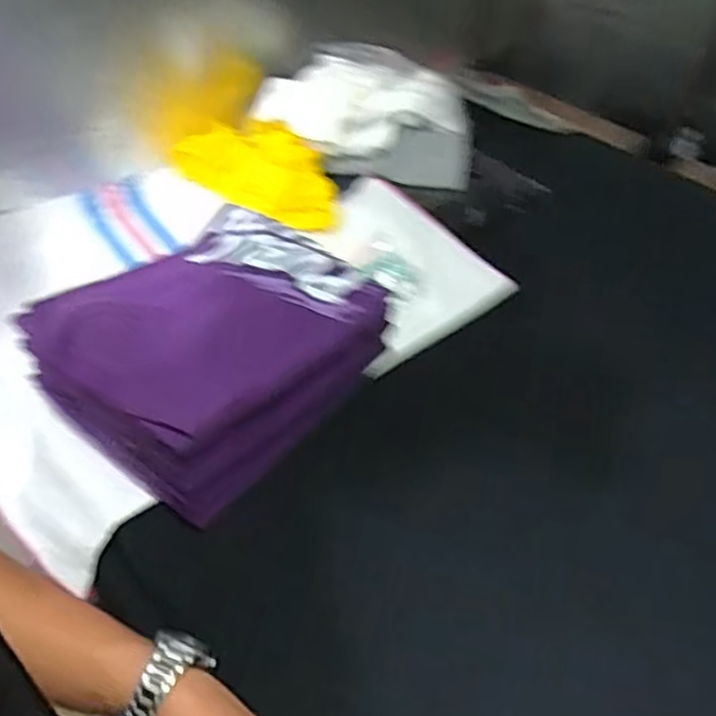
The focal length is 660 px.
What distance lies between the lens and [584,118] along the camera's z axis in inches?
49.93

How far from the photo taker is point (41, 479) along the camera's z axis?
75.7 centimetres

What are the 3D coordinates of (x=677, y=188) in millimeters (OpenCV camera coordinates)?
(463, -246, 935)

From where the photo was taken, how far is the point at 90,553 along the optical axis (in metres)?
0.710

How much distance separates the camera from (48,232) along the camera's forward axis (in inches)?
37.55

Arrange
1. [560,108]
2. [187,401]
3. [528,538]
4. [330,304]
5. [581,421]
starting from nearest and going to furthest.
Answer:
[187,401] → [330,304] → [528,538] → [581,421] → [560,108]

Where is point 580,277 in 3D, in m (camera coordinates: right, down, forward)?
(0.329, -0.119, 0.964)

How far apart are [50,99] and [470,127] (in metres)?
0.612

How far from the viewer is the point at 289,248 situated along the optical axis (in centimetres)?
77.5

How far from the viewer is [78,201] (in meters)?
0.966

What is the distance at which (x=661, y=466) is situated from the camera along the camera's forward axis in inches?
41.56

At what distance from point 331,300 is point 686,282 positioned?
0.547 metres

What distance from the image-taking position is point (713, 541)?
1079 mm

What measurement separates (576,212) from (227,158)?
1.791 feet

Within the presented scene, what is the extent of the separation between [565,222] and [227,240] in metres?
0.505

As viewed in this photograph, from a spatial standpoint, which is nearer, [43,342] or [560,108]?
[43,342]

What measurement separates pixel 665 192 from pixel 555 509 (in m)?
0.479

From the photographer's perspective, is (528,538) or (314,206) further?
(314,206)

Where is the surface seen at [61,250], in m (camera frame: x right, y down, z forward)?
(-0.431, -0.158, 0.960)

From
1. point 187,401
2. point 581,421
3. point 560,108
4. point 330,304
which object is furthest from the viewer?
point 560,108

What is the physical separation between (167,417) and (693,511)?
880 mm

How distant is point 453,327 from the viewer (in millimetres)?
887

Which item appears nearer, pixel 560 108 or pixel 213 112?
pixel 213 112
